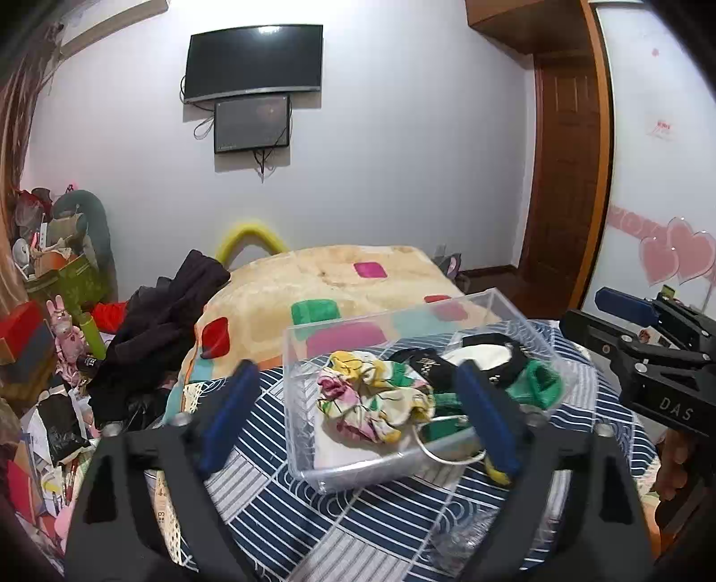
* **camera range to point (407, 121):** 56.6 inches
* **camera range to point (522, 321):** 10.3 inches
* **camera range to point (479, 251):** 81.9 inches
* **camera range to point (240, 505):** 6.8 inches
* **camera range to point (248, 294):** 24.1 inches
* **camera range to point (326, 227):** 62.7 inches
